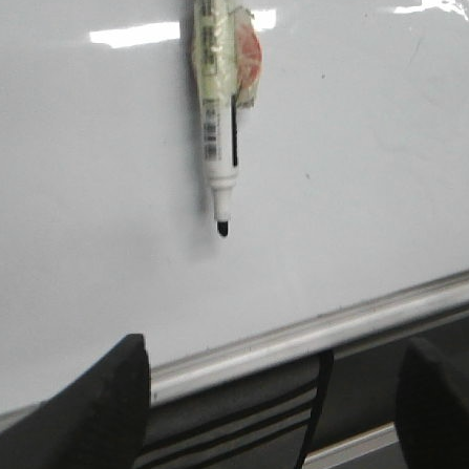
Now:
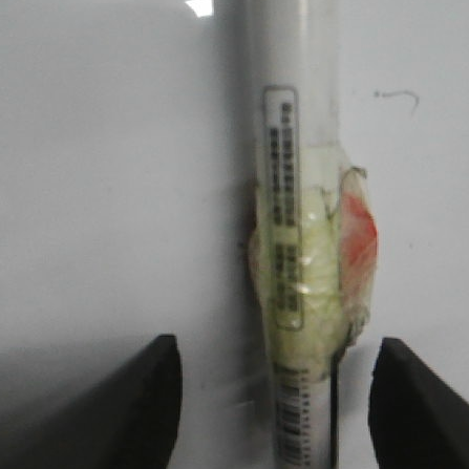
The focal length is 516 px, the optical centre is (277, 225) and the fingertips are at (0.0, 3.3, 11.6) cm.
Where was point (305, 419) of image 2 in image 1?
[218, 129]
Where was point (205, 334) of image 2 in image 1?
[167, 108]
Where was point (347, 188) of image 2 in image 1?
[240, 16]
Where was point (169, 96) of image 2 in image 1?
out of view
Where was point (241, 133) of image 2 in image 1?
out of view
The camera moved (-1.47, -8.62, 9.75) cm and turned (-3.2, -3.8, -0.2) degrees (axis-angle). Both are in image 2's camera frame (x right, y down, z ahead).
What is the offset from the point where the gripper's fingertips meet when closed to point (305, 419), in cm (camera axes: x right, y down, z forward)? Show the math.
In image 1: (218, 129)
Lens distortion: small
Without the rotation = (218, 129) rotated by (3.2, 3.8, 0.2) degrees = (252, 99)
Shift in y = 99 − 419 = -320 px
Pixels from centre = 99 − 225 = -126 px
Depth = (focal length × move down − pixels from centre × move ahead) / shift = (516 × (-8.62) − (-126) × 9.75) / (-320) = (-4447.92 − (-1228.5)) / (-320) = -3219.42 / (-320) = 10.1 cm
Right of the camera = (x − centre x) × depth / focal length = (305 − 277) × 10.1 / 516 = 0.5 cm
Down from the camera = (y − centre y) × depth / focal length = (419 − 225) × 10.1 / 516 = 3.8 cm
From the fingertips = (right, down, depth) − fingertips = (0.5, 3.8, 10.1) − (0.0, 3.3, 11.6) = (0.5, 0.5, -1.5) cm
Between the fingers? yes
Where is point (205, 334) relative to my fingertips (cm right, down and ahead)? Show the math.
In image 1: (167, 108)
Lens distortion: small
Without the rotation = (167, 108) rotated by (3.2, 3.8, 0.2) degrees = (201, 79)
Shift in y = 79 − 334 = -255 px
Pixels from centre = 79 − 225 = -146 px
Depth = (focal length × move down − pixels from centre × move ahead) / shift = (516 × (-8.62) − (-146) × 9.75) / (-255) = (-4447.92 − (-1423.5)) / (-255) = -3024.42 / (-255) = 11.9 cm
Right of the camera = (x − centre x) × depth / focal length = (205 − 277) × 11.9 / 516 = -1.7 cm
Down from the camera = (y − centre y) × depth / focal length = (334 − 225) × 11.9 / 516 = 2.5 cm
From the fingertips = (right, down, depth) − fingertips = (-1.7, 2.5, 11.9) − (0.0, 3.3, 11.6) = (-1.7, -0.8, 0.3) cm
Between the fingers? maybe
